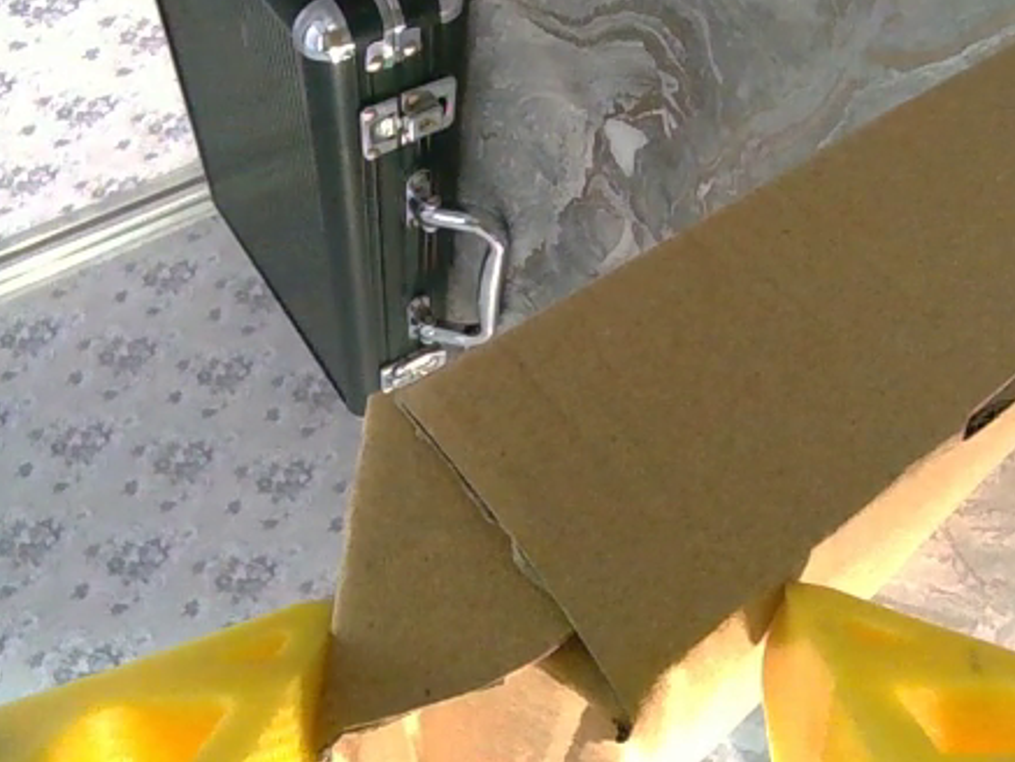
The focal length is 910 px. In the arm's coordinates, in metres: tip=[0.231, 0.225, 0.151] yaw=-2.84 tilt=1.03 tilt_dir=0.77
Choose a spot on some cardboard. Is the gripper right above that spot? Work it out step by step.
Cardboard: pixel (769, 403)
Going straight down, the gripper lands at: (563, 641)
Error right in the picture ≈ -0.004 m
Error up in the picture ≈ 0.014 m
Picture right, in the arm's axes = (cos(yaw), sin(yaw)) = (cos(-2.84), sin(-2.84)) = (-0.955, -0.297)
Picture up, in the arm's axes = (-sin(yaw), cos(yaw)) = (0.297, -0.955)
Move = error right · picture right + error up · picture up = -0.004 · (-0.955, -0.297) + 0.014 · (0.297, -0.955) = (0.008, -0.012) m
New position = tip + move = (0.231, 0.225) + (0.008, -0.012) = (0.239, 0.213) m
Distance to move = √(0.008² + (-0.012)²) = 0.014 m
Lined up (within 0.02 m)? 0.014 < 0.02, so yes
